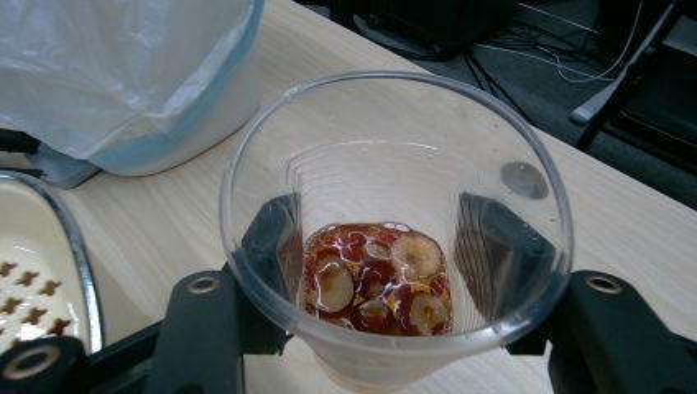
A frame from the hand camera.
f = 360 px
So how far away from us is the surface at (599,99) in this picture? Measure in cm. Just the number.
150.8
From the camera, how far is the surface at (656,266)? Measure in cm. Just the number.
28.5
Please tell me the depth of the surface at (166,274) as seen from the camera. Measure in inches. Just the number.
10.0
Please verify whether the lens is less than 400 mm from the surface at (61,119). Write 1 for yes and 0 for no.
1
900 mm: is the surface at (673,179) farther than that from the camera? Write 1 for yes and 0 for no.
1
